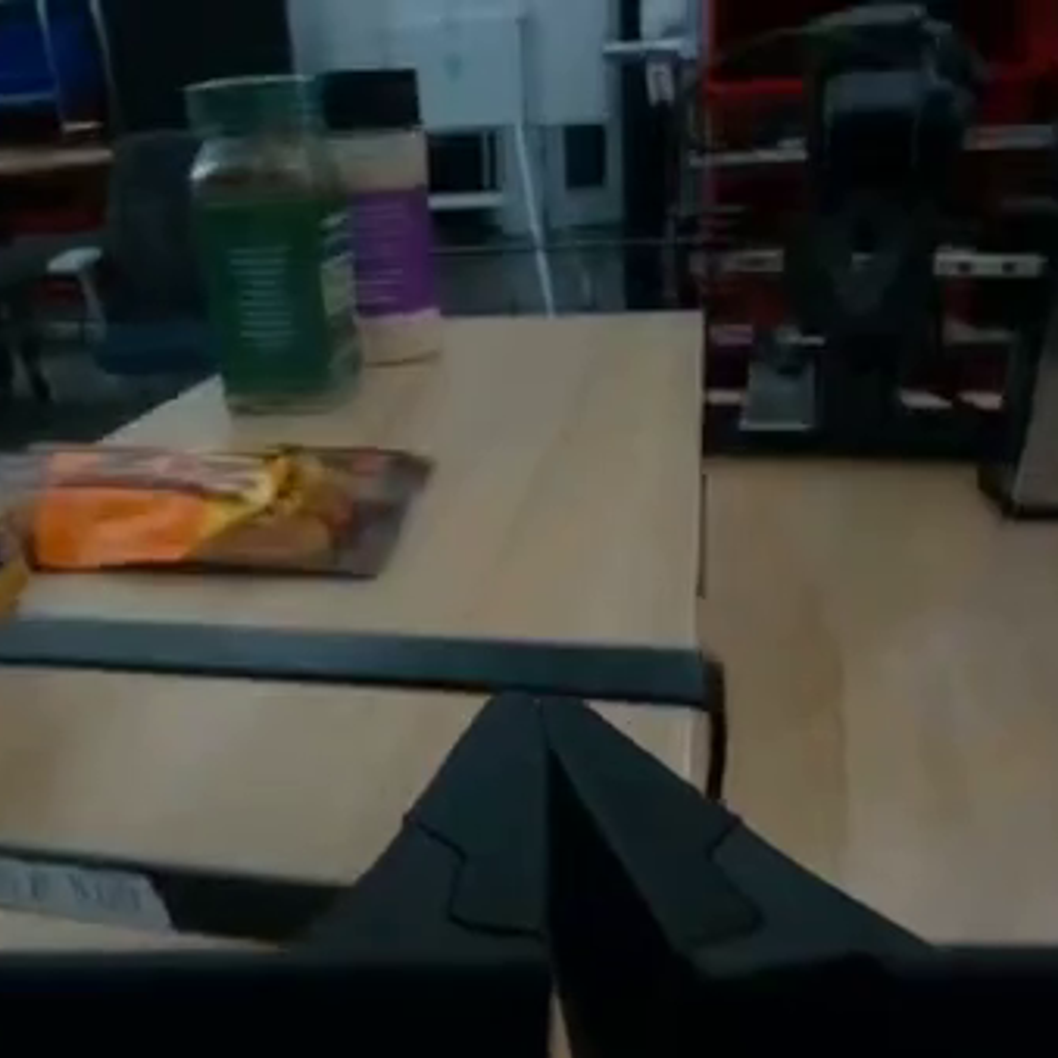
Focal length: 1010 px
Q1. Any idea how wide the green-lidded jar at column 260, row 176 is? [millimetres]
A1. Approx. 51 millimetres

